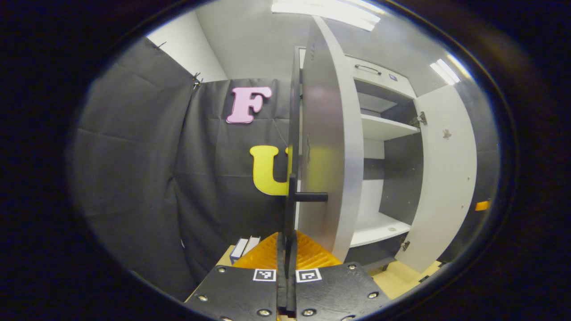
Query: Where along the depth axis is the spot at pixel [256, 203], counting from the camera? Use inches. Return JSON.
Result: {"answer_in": 21.8}
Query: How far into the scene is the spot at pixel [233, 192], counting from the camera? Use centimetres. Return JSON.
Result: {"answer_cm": 55.8}
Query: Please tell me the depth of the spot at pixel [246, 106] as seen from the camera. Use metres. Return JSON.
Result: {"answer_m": 0.570}
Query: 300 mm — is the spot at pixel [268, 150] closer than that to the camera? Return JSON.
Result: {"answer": false}
